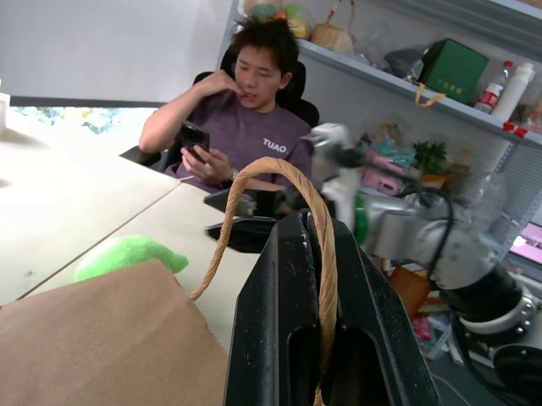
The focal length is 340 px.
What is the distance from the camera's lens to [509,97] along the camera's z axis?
1286mm

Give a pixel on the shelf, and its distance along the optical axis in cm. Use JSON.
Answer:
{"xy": [406, 79], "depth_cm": 135.3}

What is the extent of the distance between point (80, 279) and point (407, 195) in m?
0.326

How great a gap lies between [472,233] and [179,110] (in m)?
0.869

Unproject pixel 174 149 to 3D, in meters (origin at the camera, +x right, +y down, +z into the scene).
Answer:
(-0.312, -0.175, 1.081)

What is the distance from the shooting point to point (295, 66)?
1.043 meters

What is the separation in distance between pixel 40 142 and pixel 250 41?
0.632 m

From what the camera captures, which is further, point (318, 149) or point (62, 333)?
point (318, 149)

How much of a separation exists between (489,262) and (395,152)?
3.996 feet

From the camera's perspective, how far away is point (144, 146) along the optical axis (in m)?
1.012

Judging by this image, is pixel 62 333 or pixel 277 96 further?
pixel 277 96

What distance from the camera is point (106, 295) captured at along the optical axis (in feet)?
0.608

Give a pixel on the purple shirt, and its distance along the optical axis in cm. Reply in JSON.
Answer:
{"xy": [254, 139], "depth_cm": 103.1}

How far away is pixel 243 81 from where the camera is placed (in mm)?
1007

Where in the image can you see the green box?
(452,67)

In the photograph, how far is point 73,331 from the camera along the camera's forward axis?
165 millimetres

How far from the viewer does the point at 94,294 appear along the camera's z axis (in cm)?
18.3

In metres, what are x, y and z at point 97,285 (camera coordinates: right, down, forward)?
(-0.099, 0.047, 0.191)

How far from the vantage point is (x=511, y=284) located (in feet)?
1.047
